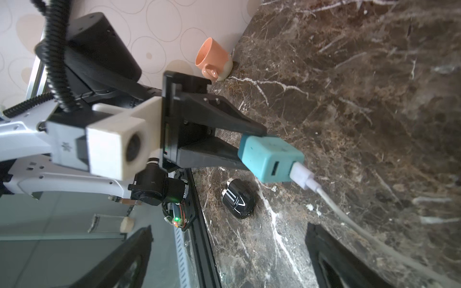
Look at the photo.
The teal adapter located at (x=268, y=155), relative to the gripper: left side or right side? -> right
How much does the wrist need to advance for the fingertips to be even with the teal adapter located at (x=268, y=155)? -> approx. 4.0 centimeters
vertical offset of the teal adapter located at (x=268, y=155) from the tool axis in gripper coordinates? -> 2.7 centimeters up
